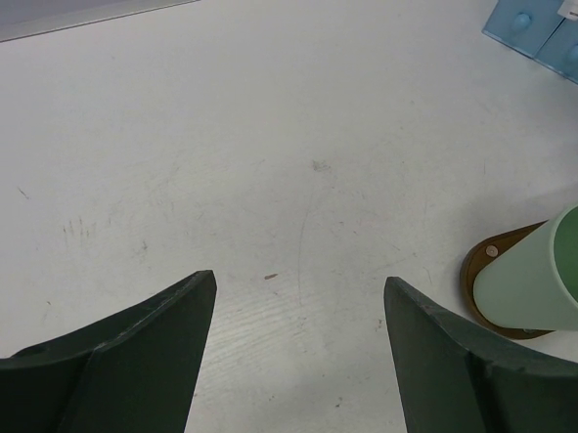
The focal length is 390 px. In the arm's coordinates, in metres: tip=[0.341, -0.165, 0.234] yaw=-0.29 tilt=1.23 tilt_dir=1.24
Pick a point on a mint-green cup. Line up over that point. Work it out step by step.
Mint-green cup: pixel (559, 281)
Spot straight below the gripper: (284, 337)
Error right in the image ≈ 0.159 m
Error up in the image ≈ 0.019 m
Image right, in the arm's axes = (cos(yaw), sin(yaw)) = (cos(-0.29), sin(-0.29)) = (0.958, -0.286)
Image up, in the arm's axes = (-sin(yaw), cos(yaw)) = (0.286, 0.958)
Move = error right × image right + error up × image up = 0.159 × (0.958, -0.286) + 0.019 × (0.286, 0.958) = (0.158, -0.027) m
Goal = tip + move = (0.341, -0.165) + (0.158, -0.027) = (0.499, -0.192) m
Length of the move = √(0.158² + (-0.027)²) = 0.160 m
Lined up already (within 0.02 m)? 0.160 ≥ 0.02, so no
